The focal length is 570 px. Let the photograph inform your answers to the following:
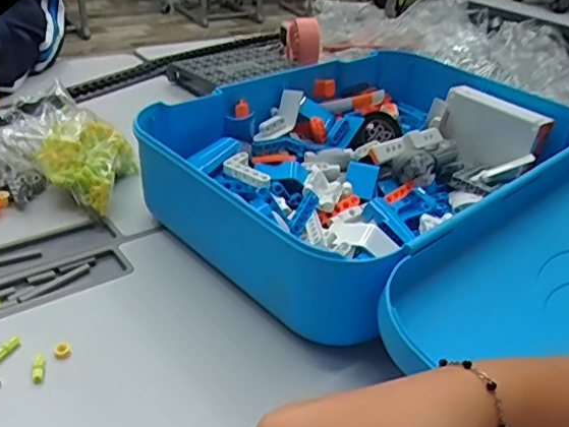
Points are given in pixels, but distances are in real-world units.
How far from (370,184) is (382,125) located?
3.18 inches

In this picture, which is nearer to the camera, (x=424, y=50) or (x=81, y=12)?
(x=424, y=50)

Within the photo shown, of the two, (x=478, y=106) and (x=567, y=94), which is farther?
(x=567, y=94)

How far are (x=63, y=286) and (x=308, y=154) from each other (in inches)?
10.05

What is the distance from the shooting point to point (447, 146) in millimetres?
604

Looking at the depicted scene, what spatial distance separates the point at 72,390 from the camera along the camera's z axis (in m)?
0.362

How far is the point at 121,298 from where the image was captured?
43.6 cm

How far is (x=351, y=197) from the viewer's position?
1.719 ft

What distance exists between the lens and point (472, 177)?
57.8 centimetres

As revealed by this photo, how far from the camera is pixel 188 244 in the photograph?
0.480 m

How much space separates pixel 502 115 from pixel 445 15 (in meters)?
0.388

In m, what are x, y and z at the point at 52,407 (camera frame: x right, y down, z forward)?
(-0.143, 0.119, 0.351)

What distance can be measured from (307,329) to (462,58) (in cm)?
58.8

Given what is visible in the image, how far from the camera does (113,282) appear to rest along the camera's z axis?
1.481 ft

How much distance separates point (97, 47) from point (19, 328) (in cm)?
237.2

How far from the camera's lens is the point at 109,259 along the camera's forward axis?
1.557 feet

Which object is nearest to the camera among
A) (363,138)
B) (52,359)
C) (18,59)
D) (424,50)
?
(52,359)

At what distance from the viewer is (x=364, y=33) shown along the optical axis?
100.2 cm

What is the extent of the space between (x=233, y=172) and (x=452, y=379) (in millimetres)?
309

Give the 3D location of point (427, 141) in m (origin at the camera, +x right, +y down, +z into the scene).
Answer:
(0.154, -0.078, 0.616)

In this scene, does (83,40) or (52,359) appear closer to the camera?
(52,359)

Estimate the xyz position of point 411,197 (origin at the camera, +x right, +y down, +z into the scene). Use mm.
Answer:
(122, -15, 547)

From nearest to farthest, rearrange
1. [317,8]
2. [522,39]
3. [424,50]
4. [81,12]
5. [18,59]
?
[18,59]
[522,39]
[424,50]
[317,8]
[81,12]
